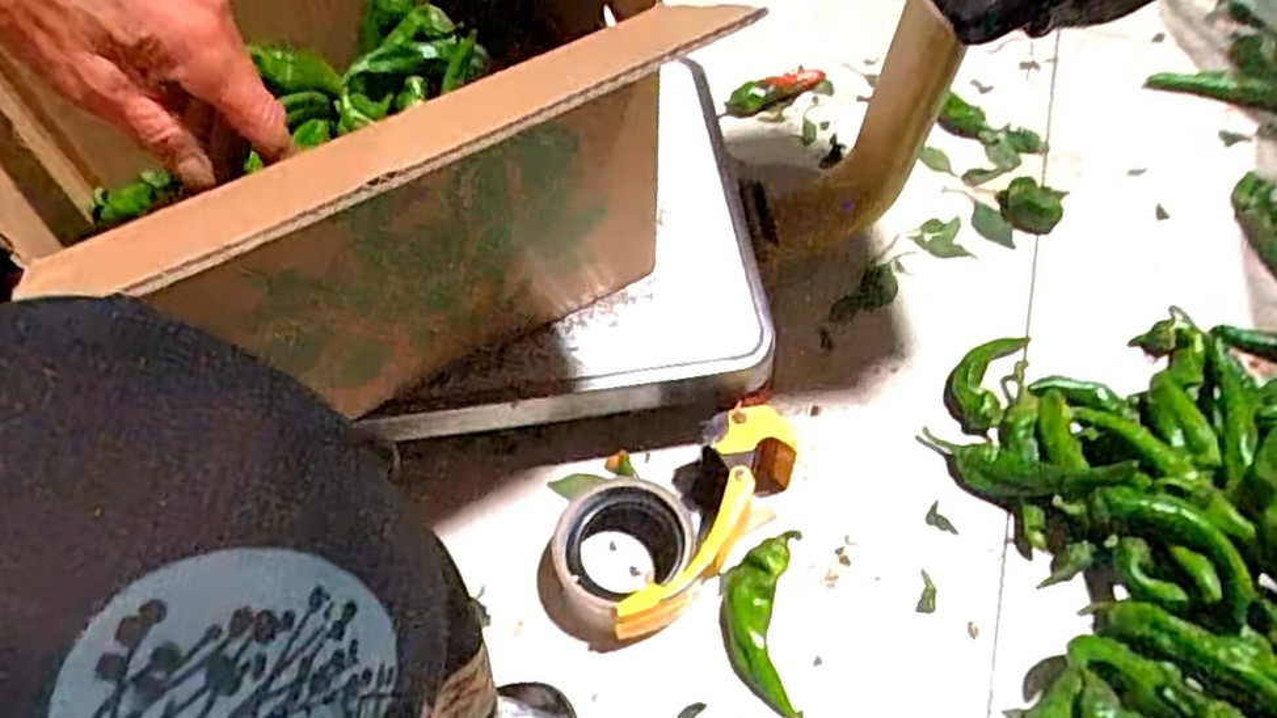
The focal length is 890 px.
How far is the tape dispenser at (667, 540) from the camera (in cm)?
55.6
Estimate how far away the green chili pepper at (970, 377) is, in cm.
63.2
